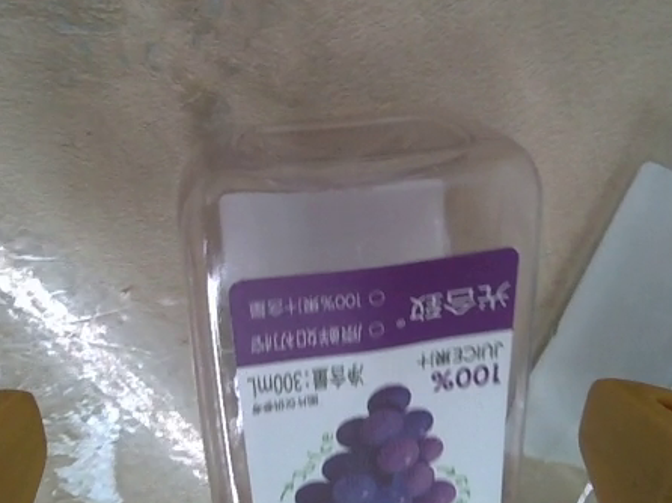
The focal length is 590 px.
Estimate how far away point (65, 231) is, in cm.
13.3
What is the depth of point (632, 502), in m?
0.081
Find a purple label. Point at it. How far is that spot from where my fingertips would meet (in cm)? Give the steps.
Where the fingertips would meet: at (306, 410), depth ≈ 9.4 cm
Purple label: at (323, 313), depth ≈ 10.2 cm
Ahead = object depth - fingertip depth = 10.2 - 9.4 = 0.8 cm
Right of the fingertips ≈ 0.3 cm
Down from the fingertips ≈ -1.4 cm
Total distance = √(ahead² + right² + down²) = √(0.8² + 0.3² + (-1.4)²) = 1.6 cm
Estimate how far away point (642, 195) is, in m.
0.152
